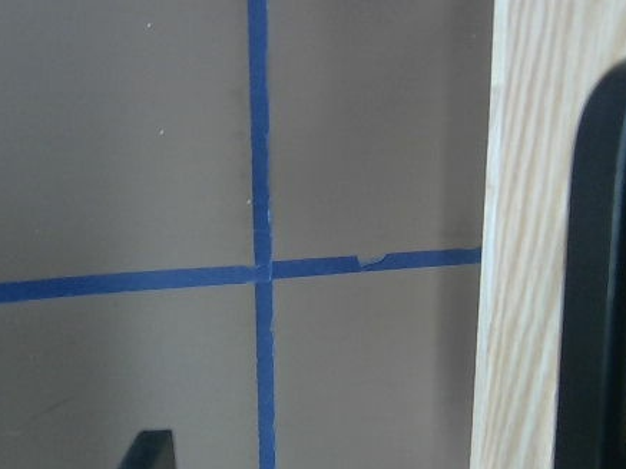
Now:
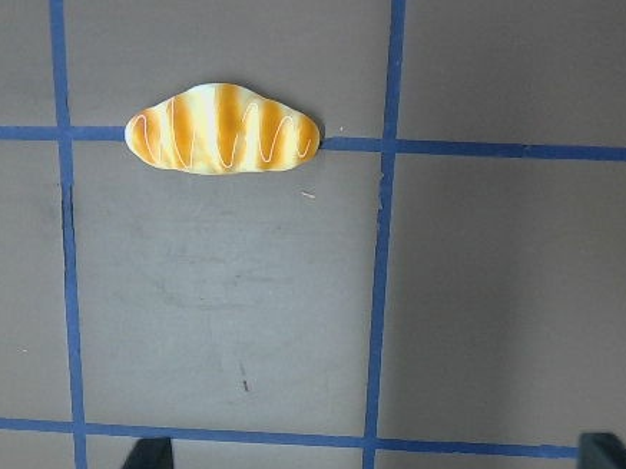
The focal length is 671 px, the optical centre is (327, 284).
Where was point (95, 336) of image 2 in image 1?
out of view
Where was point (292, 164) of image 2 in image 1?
out of view
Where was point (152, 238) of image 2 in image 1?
out of view
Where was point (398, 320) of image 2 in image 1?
out of view
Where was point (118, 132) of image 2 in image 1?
out of view
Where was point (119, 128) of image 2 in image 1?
out of view
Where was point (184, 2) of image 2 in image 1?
out of view
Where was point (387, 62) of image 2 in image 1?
out of view
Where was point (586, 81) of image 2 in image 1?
[42, 183]
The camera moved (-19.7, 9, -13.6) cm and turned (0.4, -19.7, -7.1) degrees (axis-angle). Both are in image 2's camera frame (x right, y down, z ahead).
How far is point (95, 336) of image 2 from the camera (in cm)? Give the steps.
In image 1: out of view, so can't triangulate
Depth by eye ≈ 53.5 cm
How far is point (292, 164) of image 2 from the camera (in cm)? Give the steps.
In image 1: out of view, so can't triangulate
Depth by eye ≈ 47.5 cm
